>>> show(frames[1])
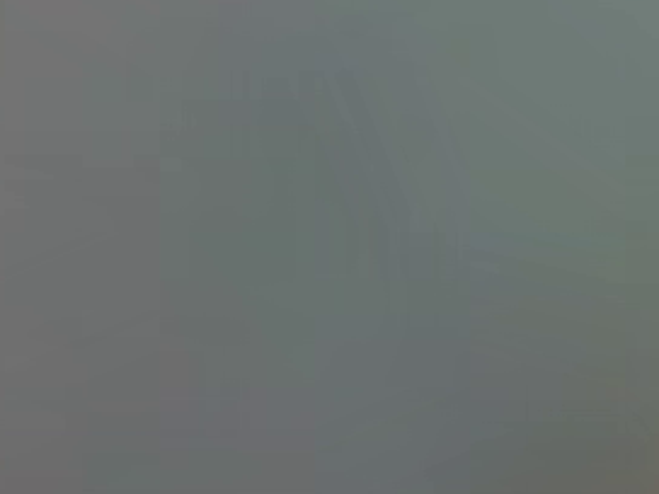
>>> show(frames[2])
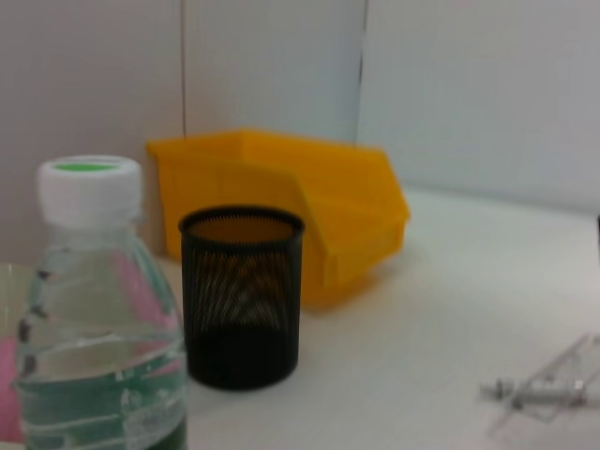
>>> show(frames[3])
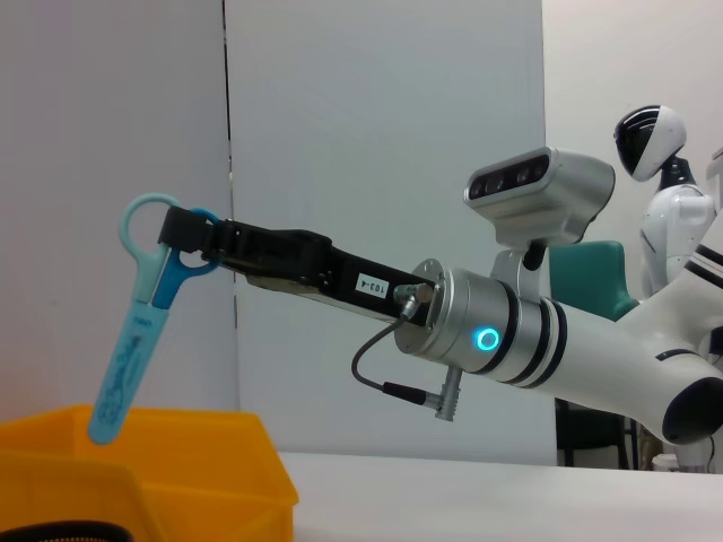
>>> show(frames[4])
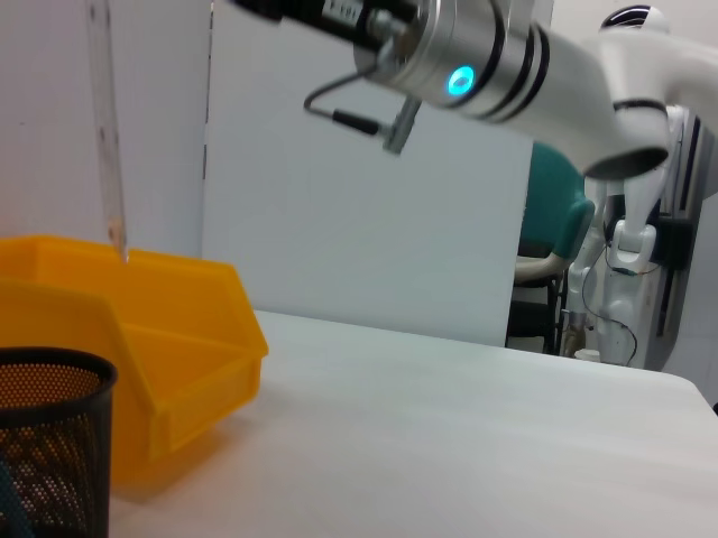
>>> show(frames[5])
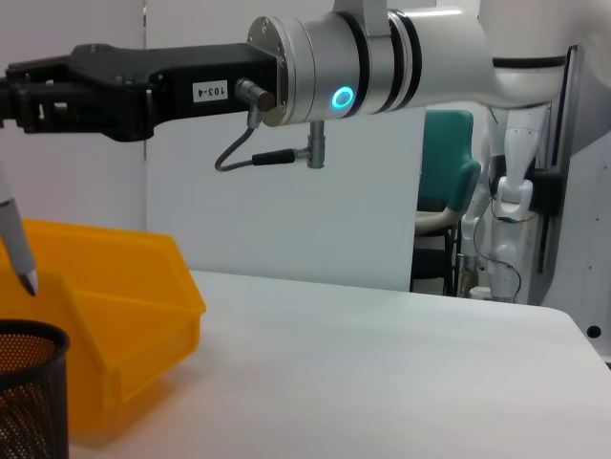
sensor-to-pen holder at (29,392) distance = 27 centimeters
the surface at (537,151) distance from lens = 181 centimeters
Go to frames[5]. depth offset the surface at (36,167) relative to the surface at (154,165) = -22 centimeters
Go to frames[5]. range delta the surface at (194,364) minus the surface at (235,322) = -11 centimeters
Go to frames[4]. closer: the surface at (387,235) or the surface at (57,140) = the surface at (57,140)
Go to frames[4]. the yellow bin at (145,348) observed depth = 53 centimeters
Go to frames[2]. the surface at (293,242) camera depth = 35 centimeters
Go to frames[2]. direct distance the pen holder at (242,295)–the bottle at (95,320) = 16 centimeters
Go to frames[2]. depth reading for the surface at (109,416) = 19 centimeters
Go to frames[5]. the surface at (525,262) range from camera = 190 centimeters
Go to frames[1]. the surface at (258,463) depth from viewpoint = 41 centimeters
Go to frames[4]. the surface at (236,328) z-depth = 50 centimeters
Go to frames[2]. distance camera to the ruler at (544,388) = 37 centimeters
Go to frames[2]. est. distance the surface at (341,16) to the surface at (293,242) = 54 centimeters
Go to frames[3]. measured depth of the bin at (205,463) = 53 centimeters
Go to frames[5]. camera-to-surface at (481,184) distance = 200 centimeters
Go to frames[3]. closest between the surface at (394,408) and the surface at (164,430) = the surface at (164,430)
